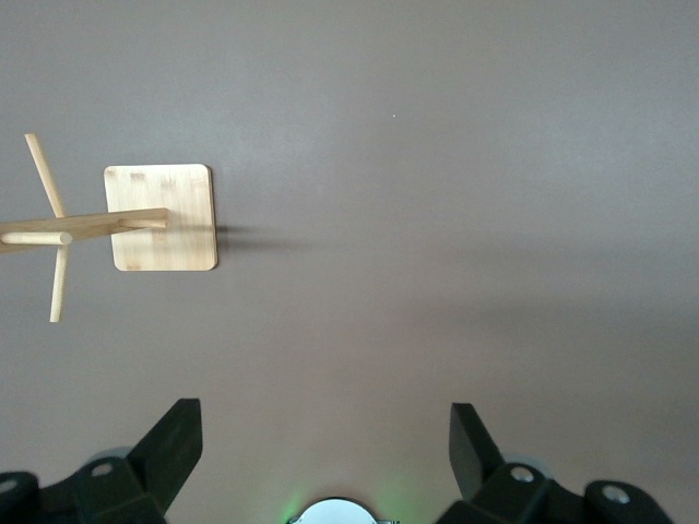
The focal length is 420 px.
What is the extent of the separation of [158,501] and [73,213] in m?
0.666

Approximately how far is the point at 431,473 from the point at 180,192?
60.8cm

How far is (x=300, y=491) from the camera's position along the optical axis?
725 millimetres

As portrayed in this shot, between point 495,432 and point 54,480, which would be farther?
point 54,480

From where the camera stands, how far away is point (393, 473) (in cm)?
71.2

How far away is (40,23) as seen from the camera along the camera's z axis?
1.985ft

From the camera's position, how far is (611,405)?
2.224ft

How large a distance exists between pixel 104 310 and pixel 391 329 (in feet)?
1.520

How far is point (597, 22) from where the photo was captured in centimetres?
57.9

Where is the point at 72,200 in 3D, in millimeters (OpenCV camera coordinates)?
(-433, -103, 649)

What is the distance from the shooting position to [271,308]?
0.668 meters

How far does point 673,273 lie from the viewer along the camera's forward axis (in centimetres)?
63.7

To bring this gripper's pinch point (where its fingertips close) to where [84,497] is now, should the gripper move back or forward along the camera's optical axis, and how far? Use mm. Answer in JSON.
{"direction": "back", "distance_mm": 69}

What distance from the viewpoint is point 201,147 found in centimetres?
62.8

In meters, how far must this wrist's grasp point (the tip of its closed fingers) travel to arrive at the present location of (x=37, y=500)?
0.091

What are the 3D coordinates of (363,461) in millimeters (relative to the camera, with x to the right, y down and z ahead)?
(17, 328, 710)

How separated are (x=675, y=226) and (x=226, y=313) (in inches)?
27.42

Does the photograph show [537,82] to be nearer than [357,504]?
Yes

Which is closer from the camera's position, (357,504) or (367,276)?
(367,276)

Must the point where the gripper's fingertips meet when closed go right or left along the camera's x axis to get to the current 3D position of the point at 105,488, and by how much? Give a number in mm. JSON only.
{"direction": "left", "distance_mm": 47}

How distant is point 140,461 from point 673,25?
0.779 m

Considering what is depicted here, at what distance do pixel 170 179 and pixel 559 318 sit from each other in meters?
0.630

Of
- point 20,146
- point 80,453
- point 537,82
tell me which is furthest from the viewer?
point 80,453

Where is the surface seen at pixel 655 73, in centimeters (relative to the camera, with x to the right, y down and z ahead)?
(42.4, -27.1, 58.8)

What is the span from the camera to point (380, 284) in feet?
2.148

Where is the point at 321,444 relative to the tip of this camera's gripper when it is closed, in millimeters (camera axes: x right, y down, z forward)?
(-42, 236, 543)

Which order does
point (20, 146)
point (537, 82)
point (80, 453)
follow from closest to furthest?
point (537, 82)
point (20, 146)
point (80, 453)
